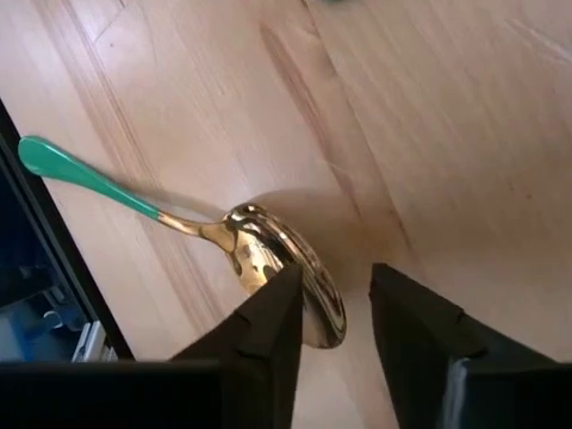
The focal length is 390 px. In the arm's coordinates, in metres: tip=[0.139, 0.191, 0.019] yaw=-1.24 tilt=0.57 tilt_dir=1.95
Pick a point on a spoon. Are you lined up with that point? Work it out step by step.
Spoon: at (271, 255)
Spot straight below the gripper: (366, 254)
Offset right in the image ≈ -0.026 m
Offset up in the image ≈ -0.001 m
Image right, in the arm's axes = (cos(yaw), sin(yaw)) = (cos(-1.24), sin(-1.24)) = (0.325, -0.946)
Image up, in the arm's axes = (-sin(yaw), cos(yaw)) = (0.946, 0.325)
Move = offset right × image right + offset up × image up = -0.026 × (0.325, -0.946) + (-0.001) × (0.946, 0.325) = (-0.009, 0.024) m
New position = tip + move = (0.139, 0.191) + (-0.009, 0.024) = (0.130, 0.215) m
Length of the move = √((-0.009)² + 0.024²) = 0.026 m
Lined up (within 0.02 m)? 0.026 ≥ 0.02, so no
